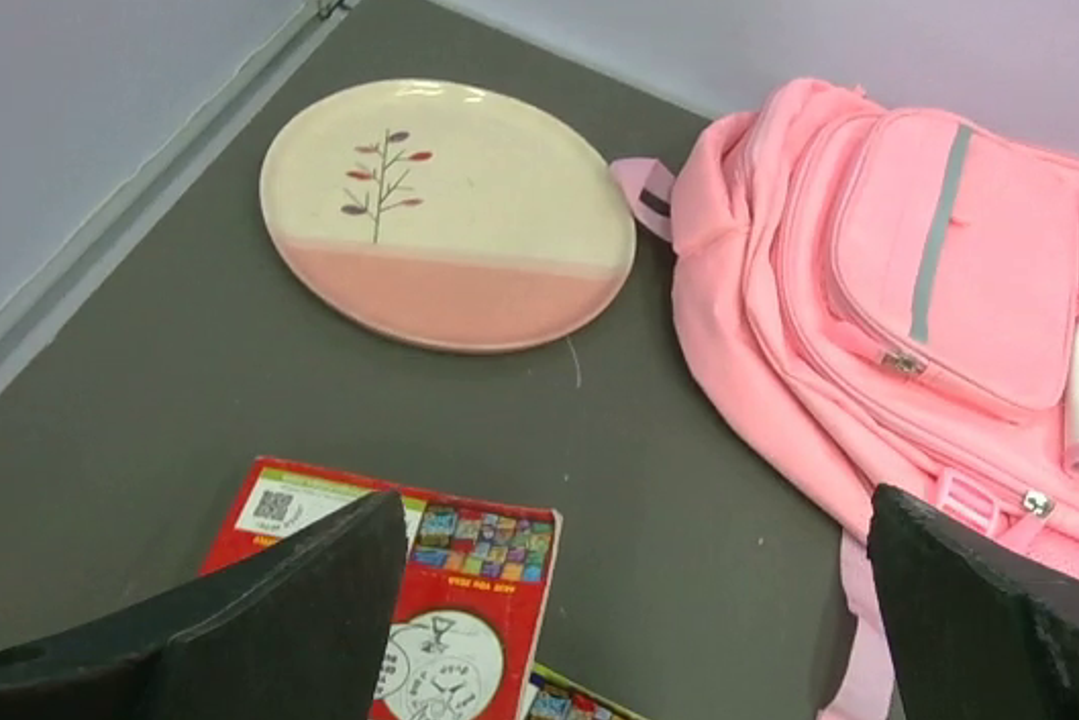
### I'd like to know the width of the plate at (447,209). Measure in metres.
approximately 0.207 m

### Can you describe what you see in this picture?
An oval cream and pink plate with a plant design, a pink backpack and a red printed box or book lie on a dark grey surface, with my two dark gripper fingers in the foreground.

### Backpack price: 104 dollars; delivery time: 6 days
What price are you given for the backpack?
104 dollars

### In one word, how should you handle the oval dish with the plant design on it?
Gently

